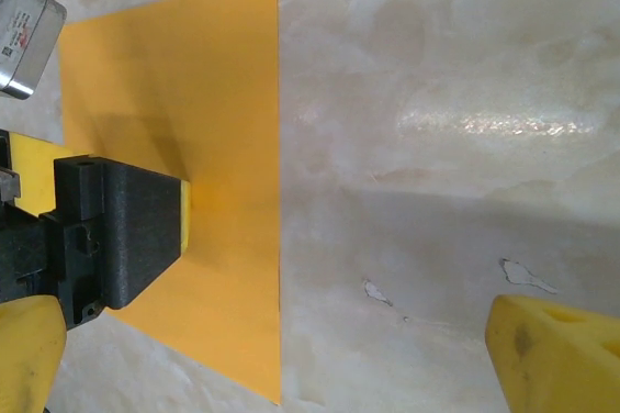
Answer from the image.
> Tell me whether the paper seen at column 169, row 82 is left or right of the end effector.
left
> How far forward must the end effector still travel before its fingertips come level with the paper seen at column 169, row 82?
15.5 centimetres
